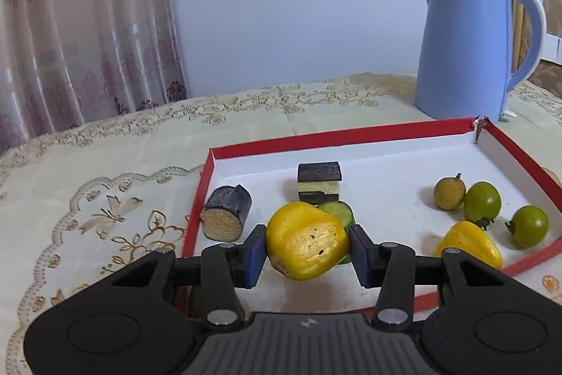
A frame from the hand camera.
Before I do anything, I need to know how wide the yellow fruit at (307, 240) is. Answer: I'd say 3.9 cm.
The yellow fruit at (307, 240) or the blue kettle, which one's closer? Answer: The yellow fruit.
